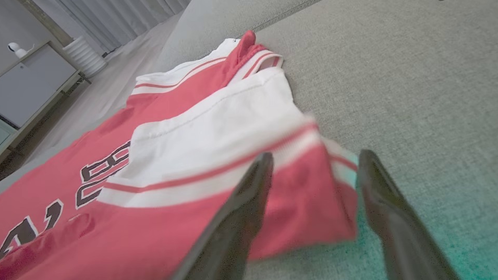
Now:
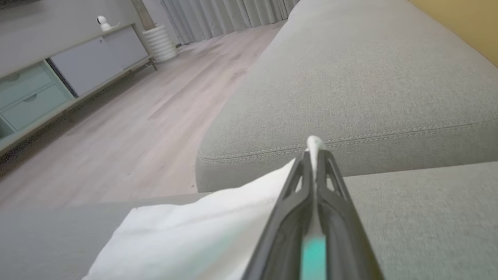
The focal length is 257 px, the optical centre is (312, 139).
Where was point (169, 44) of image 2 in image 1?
[94, 54]
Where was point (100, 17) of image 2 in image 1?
[11, 45]
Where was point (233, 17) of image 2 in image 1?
[152, 9]
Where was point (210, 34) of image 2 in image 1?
[134, 34]
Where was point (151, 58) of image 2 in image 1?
[81, 73]
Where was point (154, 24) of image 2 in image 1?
[71, 38]
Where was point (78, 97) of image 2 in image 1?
[19, 128]
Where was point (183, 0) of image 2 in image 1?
[93, 5]
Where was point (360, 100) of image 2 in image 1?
out of view
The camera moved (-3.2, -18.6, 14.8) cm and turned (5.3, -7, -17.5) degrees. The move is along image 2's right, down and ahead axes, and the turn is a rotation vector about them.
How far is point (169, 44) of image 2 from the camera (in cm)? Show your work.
In image 1: (94, 54)
Lens distortion: too large to triangulate
Depth ≈ 291.3 cm
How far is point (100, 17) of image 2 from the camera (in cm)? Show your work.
In image 1: (11, 45)
Lens distortion: too large to triangulate
Depth ≈ 227.0 cm
